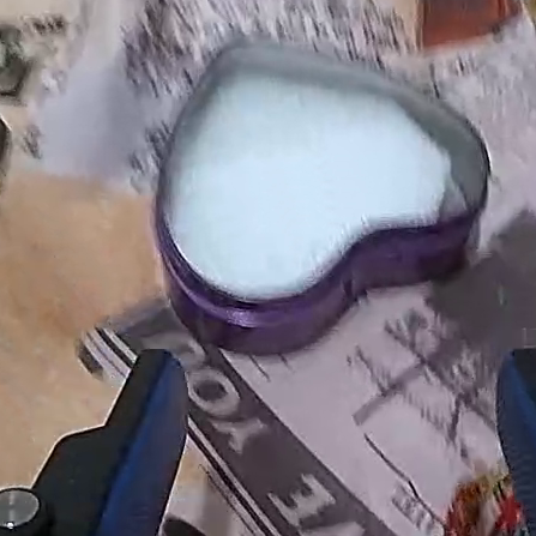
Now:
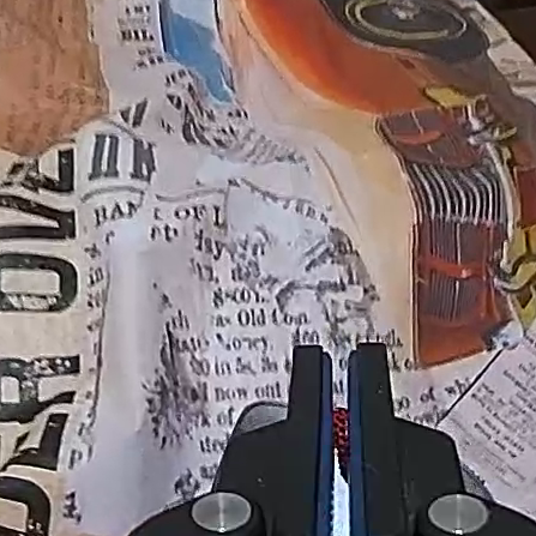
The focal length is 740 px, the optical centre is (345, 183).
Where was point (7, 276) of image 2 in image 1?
out of view
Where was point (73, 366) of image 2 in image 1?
[58, 24]
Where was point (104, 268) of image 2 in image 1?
out of view
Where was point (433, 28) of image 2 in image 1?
out of view
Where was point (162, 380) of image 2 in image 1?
[145, 32]
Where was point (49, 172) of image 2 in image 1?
out of view
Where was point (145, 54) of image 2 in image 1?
out of view
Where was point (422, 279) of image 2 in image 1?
out of view
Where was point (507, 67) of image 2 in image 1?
out of view
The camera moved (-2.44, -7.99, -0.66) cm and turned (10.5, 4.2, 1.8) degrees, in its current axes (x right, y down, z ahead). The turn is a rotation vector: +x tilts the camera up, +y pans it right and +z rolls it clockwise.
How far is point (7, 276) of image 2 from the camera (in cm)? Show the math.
Same point in image 1: out of view, so can't triangulate
Depth ≈ 28.2 cm
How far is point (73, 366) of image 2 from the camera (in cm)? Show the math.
Same point in image 1: (58, 24)
Lens distortion: too large to triangulate
Depth ≈ 27.0 cm
